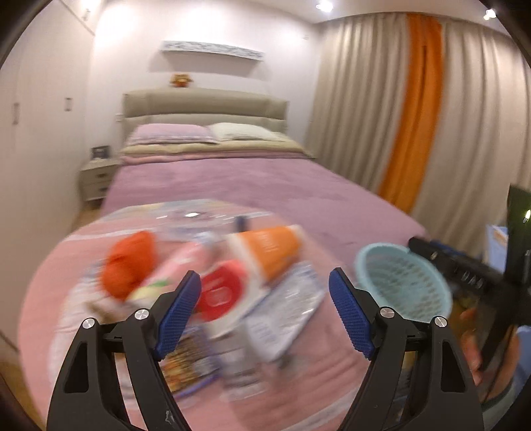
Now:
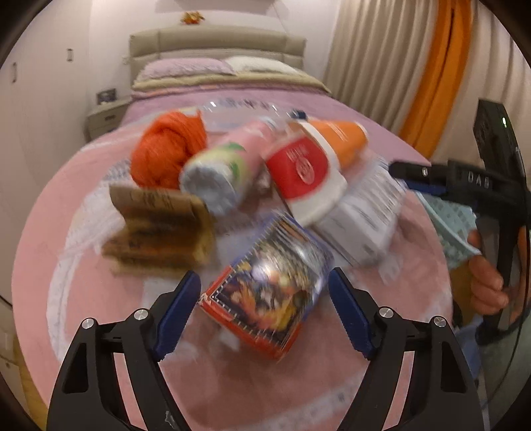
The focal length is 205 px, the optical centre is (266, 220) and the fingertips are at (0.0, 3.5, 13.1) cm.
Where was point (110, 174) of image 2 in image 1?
[88, 272]
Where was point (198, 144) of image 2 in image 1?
[145, 270]
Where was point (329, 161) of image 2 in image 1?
[250, 280]
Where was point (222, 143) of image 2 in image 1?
[157, 276]
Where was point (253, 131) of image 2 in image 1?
[187, 259]
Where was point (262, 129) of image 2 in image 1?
[198, 252]
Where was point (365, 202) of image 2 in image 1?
[269, 318]
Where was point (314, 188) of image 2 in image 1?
[228, 308]
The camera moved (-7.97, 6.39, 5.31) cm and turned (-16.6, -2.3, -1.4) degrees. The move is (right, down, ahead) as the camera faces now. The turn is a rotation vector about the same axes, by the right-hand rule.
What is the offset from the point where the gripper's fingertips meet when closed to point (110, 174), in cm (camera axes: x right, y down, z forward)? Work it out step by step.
Same point in image 1: (88, 272)
Lens distortion: too large to triangulate
Depth: about 19.3 cm
Right of the camera: about -19.2 cm
Down from the camera: about -5.7 cm
From the fingertips = (right, down, depth) - fingertips = (-19.2, -5.7, 19.3) - (0.0, 3.5, 13.1) = (-19.2, -9.2, 6.2) cm
Is that point where the fingertips would close? no
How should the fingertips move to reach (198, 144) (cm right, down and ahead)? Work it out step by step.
Same point in image 1: (145, 270)
Lens distortion: too large to triangulate
Depth: about 18.2 cm
Right of the camera: about -6.6 cm
Down from the camera: about -7.4 cm
From the fingertips = (right, down, depth) - fingertips = (-6.6, -7.4, 18.2) - (0.0, 3.5, 13.1) = (-6.6, -10.9, 5.1) cm
Is that point where the fingertips would close? no
